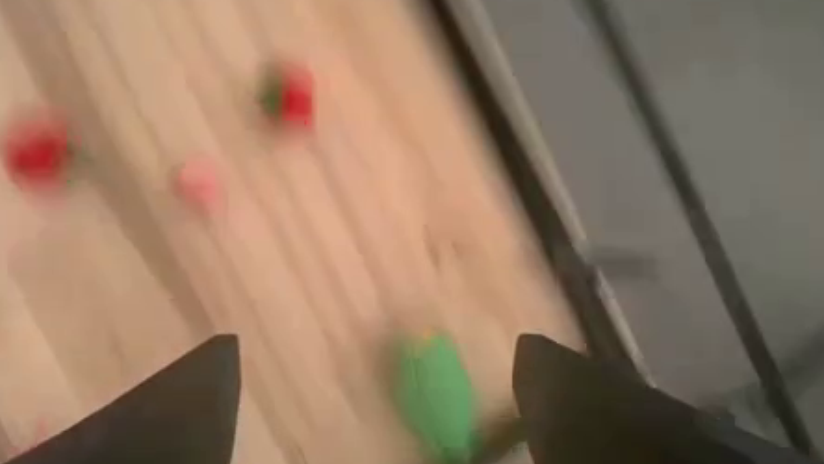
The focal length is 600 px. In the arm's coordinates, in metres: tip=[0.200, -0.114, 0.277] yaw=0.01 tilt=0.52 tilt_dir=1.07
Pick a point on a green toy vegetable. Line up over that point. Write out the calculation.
Green toy vegetable: pixel (435, 392)
Going straight down, the gripper lands at: (222, 316)
Error right in the image ≈ 0.153 m
Error up in the image ≈ -0.055 m
Image right, in the arm's axes = (cos(yaw), sin(yaw)) = (cos(0.01), sin(0.01)) = (1.000, 0.010)
Image up, in the arm's axes = (-sin(yaw), cos(yaw)) = (-0.010, 1.000)
Move = error right × image right + error up × image up = 0.153 × (1.000, 0.010) + (-0.055) × (-0.010, 1.000) = (0.154, -0.053) m
New position = tip + move = (0.200, -0.114) + (0.154, -0.053) = (0.354, -0.167) m
Distance to move = √(0.154² + (-0.053)²) = 0.163 m
Lined up before moving (within 0.02 m)? 0.163 ≥ 0.02, so no
